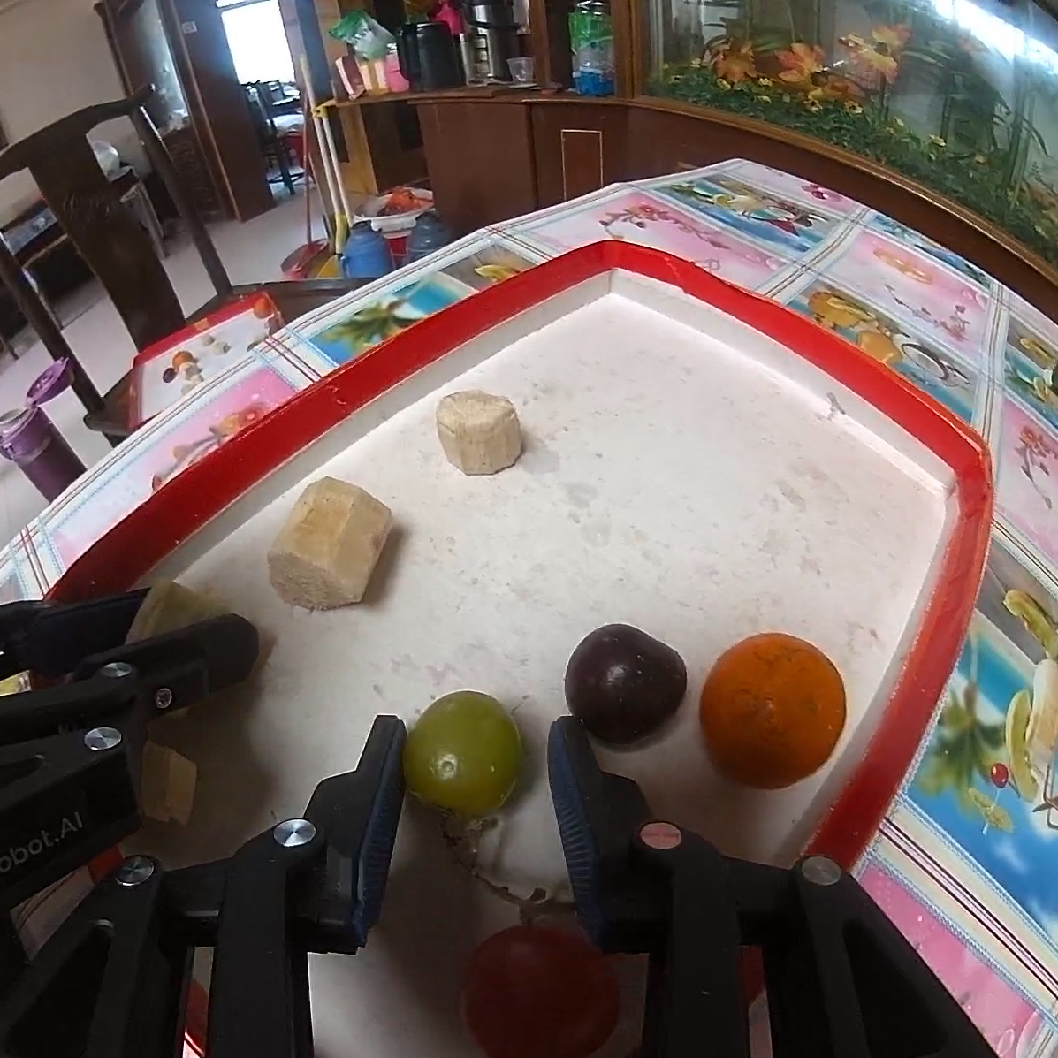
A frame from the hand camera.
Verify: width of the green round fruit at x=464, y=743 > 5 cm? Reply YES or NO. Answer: NO.
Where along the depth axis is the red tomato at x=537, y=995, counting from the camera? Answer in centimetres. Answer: Approximately 8 cm.
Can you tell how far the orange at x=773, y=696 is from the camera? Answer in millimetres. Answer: Approximately 98 mm.
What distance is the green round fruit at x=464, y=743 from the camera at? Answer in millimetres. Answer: Approximately 106 mm.
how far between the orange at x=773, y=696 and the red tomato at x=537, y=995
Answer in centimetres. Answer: Approximately 7 cm.
